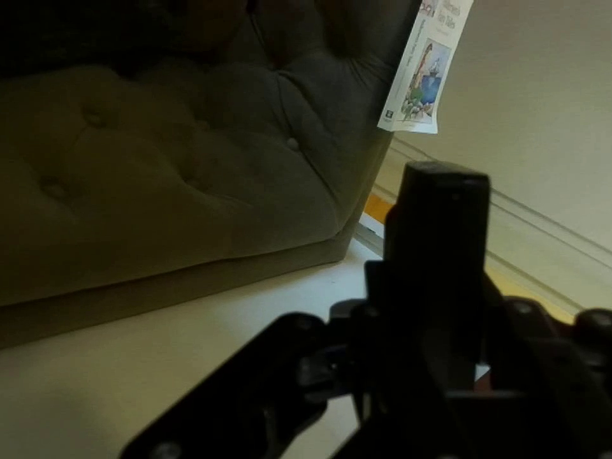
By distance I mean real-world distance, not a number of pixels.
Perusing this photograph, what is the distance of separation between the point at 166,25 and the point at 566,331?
0.622m

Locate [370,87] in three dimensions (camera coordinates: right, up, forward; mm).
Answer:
(90, 197, 641)

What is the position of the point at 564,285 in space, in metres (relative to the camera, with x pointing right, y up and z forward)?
(1.107, -0.242, 1.932)

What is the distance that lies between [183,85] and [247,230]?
0.810ft

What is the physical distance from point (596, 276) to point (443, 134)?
0.866 metres

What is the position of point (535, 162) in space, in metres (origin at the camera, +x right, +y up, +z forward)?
(0.926, 0.270, 1.832)

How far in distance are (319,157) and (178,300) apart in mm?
286

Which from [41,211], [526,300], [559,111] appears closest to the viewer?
[526,300]

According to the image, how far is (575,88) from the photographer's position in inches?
64.16

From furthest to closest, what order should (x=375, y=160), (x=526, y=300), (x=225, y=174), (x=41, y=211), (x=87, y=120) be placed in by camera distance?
(x=375, y=160) → (x=225, y=174) → (x=87, y=120) → (x=41, y=211) → (x=526, y=300)

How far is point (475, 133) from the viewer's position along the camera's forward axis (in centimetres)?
194.9

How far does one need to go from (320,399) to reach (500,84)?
1.941 meters

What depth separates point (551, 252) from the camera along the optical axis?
192.3 centimetres

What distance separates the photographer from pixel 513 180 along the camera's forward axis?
1919 millimetres

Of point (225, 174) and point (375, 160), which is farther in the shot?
point (375, 160)

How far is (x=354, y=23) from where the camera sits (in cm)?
63.1

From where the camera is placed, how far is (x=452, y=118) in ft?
6.514

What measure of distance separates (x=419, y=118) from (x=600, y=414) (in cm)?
66.7

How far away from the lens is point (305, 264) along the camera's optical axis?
33.62 inches

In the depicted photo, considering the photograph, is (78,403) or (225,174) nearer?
(78,403)

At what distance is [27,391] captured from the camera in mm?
491

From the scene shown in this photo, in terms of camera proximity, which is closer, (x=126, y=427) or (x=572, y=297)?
(x=126, y=427)

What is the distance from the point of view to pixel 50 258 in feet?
1.561
